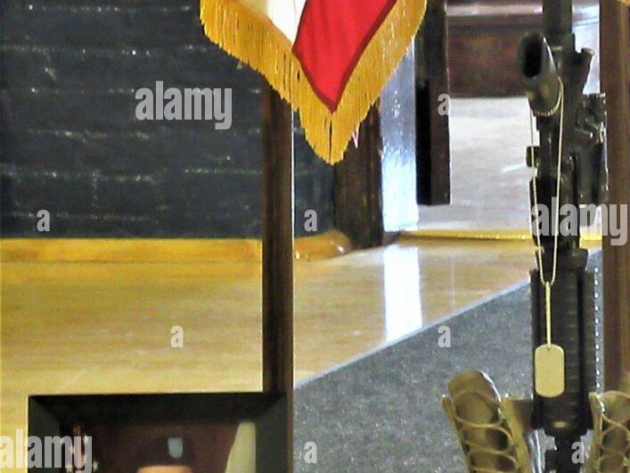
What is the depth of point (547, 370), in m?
5.445
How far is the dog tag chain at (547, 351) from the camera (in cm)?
544.5
